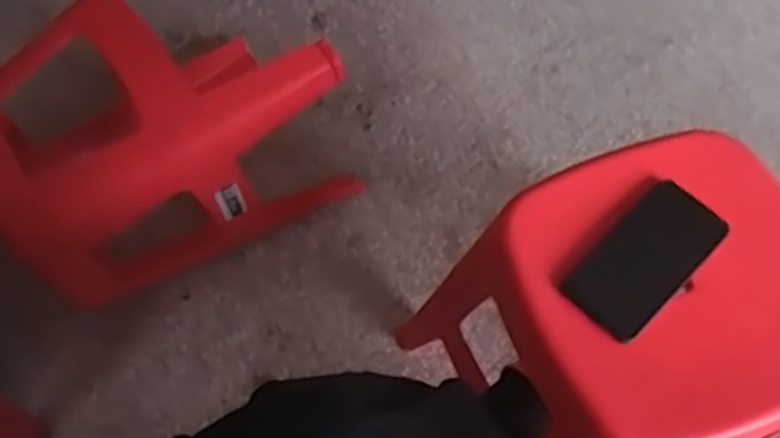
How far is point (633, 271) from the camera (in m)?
0.707
